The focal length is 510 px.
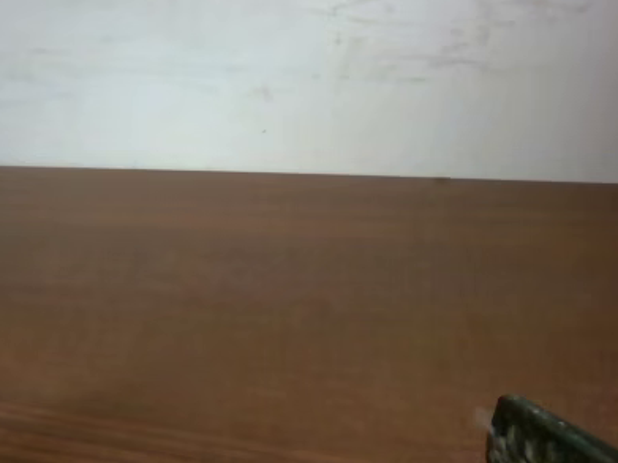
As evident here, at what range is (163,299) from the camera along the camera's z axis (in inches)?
15.93

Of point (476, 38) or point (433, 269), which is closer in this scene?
point (433, 269)

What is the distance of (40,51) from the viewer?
0.567 metres

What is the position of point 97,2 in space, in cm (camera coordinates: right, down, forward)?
(-23.4, -25.4, 54.1)

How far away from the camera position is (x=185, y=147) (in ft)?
2.037

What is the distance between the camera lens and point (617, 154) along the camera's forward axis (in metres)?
0.610

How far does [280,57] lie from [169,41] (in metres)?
0.126

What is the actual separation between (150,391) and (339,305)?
15.7cm

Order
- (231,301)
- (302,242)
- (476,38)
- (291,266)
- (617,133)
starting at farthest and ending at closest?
(617,133)
(476,38)
(302,242)
(291,266)
(231,301)

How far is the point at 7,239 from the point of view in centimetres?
47.8

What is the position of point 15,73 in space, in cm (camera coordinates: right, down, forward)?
(-35.6, -19.2, 58.0)

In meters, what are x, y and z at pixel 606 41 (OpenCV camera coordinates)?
(0.296, -0.191, 0.553)

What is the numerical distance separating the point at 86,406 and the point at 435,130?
18.32 inches

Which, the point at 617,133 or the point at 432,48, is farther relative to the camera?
the point at 617,133

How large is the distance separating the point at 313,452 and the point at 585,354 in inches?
8.06

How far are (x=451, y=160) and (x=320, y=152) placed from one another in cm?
15.1

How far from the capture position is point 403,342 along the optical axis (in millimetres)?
375

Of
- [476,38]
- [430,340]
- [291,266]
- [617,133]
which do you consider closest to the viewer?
[430,340]

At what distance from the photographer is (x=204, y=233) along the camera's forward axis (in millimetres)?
499

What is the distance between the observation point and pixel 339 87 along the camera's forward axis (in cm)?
58.2

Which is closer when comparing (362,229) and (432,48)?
(362,229)

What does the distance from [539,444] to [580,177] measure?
24.08 inches

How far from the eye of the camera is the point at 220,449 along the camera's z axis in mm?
287
